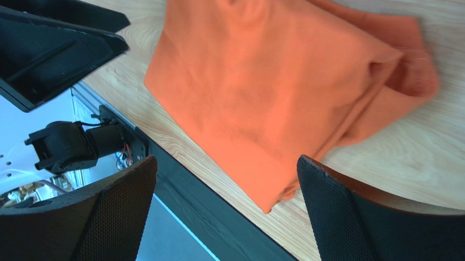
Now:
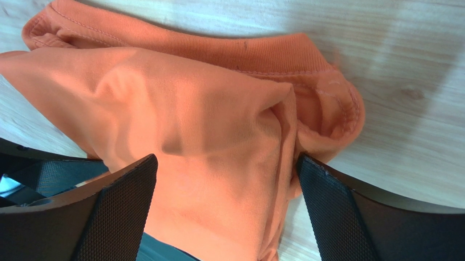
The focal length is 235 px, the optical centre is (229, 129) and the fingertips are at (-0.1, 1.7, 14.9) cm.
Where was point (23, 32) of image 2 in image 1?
out of view
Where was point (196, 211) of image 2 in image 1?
[257, 132]
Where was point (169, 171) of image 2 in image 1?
[250, 93]
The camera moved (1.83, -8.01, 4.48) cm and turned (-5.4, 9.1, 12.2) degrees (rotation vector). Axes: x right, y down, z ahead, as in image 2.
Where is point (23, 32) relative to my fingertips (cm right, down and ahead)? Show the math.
Match in image 1: out of view, so can't triangulate
Estimated depth ≈ 19.3 cm
Right of the camera ≈ -17.1 cm
Down from the camera ≈ -8.1 cm
Offset = (right, down, depth) - fingertips = (-17.1, -8.1, 19.3) - (-0.1, 1.7, 14.9) = (-17.0, -9.8, 4.4) cm
Would the fingertips close on that exact spot? no
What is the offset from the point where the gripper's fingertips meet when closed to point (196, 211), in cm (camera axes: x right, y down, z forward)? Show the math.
Match in image 1: (257, 132)
Lens distortion: small
Without the rotation = (257, 132) rotated by (5.4, -9.1, -12.2) degrees = (217, 108)
Shift in y = 108 - 211 = -103 px
Pixels from centre = 108 - 129 = -21 px
Depth = (focal length × move down - pixels from centre × move ahead) / shift = (235 × (-8.01) - (-21) × 4.48) / (-103) = (-1882.35 - (-94.08)) / (-103) = -1788.27 / (-103) = 17.4 cm
Right of the camera = (x - centre x) × depth / focal length = (196 - 229) × 17.4 / 235 = -2.4 cm
Down from the camera = (y - centre y) × depth / focal length = (211 - 129) × 17.4 / 235 = 6.1 cm
Offset = (right, down, depth) - fingertips = (-2.4, 6.1, 17.4) - (-0.1, 1.7, 14.9) = (-2.3, 4.4, 2.5) cm
Would the fingertips close on that exact spot? no
